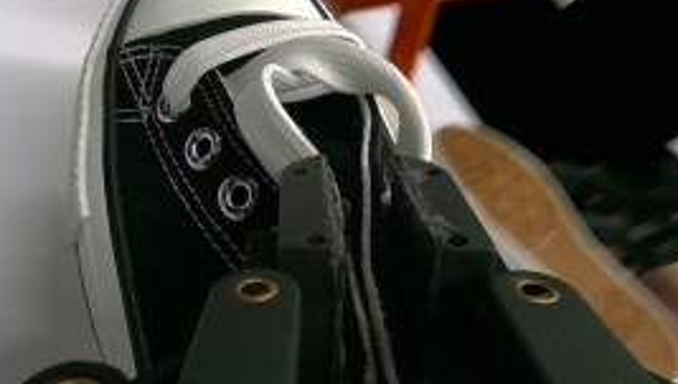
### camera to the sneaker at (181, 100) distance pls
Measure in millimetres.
132 mm

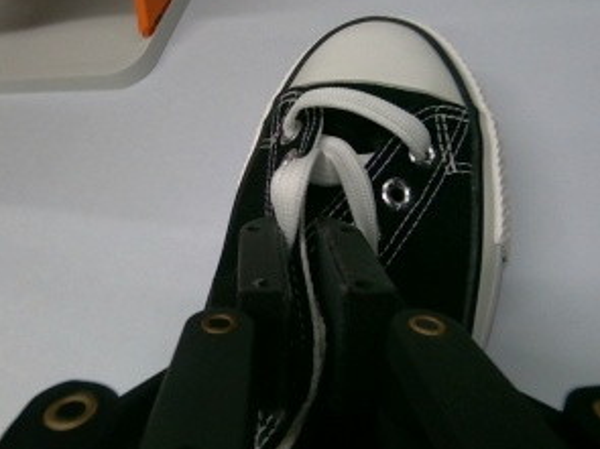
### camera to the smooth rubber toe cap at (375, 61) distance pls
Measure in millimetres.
143 mm

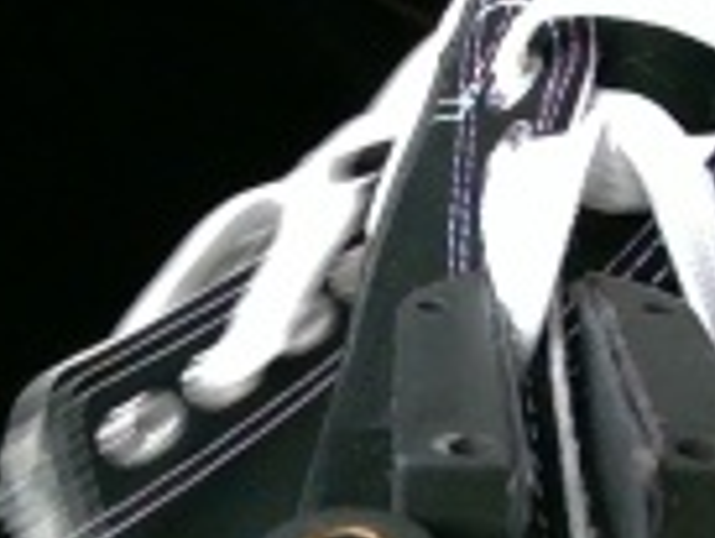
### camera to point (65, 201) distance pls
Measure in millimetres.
1264 mm

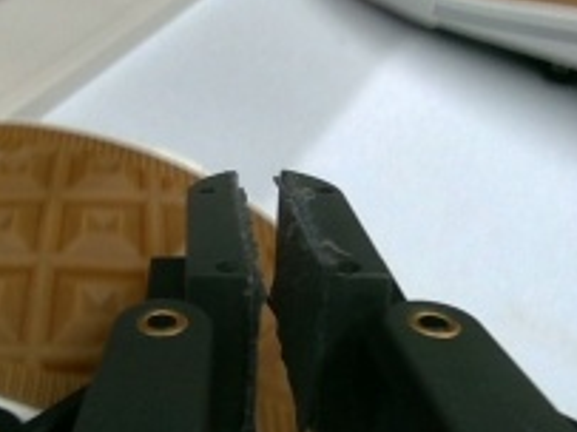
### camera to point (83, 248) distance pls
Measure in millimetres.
149 mm

